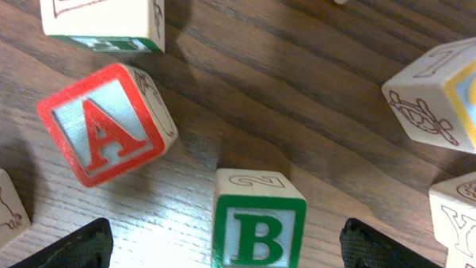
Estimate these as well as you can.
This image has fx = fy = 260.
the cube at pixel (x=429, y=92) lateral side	Right.
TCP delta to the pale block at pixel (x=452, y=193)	99 millimetres right; 4 millimetres up; 18 millimetres forward.
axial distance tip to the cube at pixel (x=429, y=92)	14 millimetres.
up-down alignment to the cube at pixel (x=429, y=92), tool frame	50 millimetres up.
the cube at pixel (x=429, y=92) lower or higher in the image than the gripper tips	Higher.
